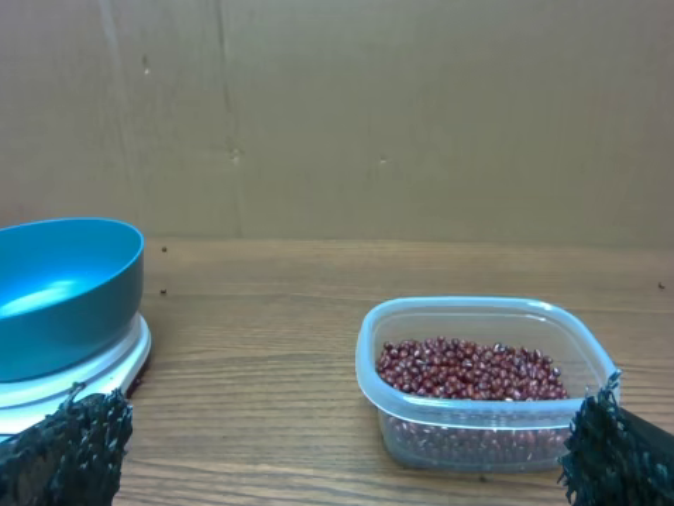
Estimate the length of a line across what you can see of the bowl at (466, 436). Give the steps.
Physical size ≈ 12.2 cm
Edges: (485, 298), (485, 471)
Size in the image = 471 - 298 = 173 px
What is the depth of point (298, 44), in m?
0.53
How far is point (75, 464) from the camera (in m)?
0.08
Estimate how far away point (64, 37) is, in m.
0.54
